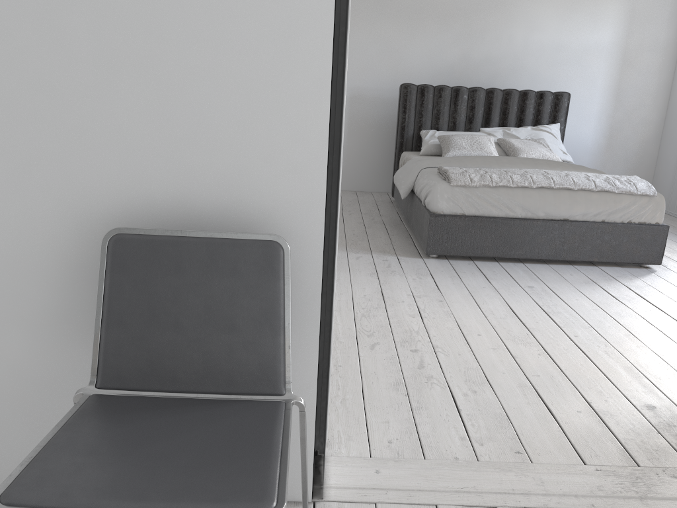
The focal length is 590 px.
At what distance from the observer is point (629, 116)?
628 centimetres

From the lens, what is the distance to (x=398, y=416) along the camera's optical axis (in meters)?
2.10

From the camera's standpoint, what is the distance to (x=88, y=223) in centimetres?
141

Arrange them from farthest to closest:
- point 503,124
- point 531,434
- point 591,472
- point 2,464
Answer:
point 503,124 > point 531,434 > point 591,472 > point 2,464

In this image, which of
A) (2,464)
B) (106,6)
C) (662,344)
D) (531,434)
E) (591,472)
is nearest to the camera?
(106,6)

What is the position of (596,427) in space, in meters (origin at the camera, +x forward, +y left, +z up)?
(2.09, -0.92, -0.63)

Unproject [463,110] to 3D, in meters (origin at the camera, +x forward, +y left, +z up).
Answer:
(5.74, -1.22, 1.38)

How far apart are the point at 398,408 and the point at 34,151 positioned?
57.4 inches

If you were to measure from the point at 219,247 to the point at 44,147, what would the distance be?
48 centimetres

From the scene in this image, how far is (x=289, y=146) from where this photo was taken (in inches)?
54.0

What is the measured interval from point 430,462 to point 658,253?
2.99m

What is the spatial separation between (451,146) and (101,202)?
415cm

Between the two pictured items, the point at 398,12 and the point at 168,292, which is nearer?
the point at 168,292

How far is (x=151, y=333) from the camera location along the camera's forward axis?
1.31 metres

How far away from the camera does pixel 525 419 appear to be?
2119 millimetres

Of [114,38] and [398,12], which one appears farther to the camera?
[398,12]

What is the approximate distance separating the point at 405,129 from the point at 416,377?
3809 millimetres

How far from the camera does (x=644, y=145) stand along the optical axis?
6367 mm

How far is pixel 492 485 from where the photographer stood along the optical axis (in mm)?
1748

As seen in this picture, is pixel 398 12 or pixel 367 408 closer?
pixel 367 408

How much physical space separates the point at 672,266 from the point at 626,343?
1705mm

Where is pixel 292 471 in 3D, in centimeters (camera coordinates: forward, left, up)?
(162, 13, -60)

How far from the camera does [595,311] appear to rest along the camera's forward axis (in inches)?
127
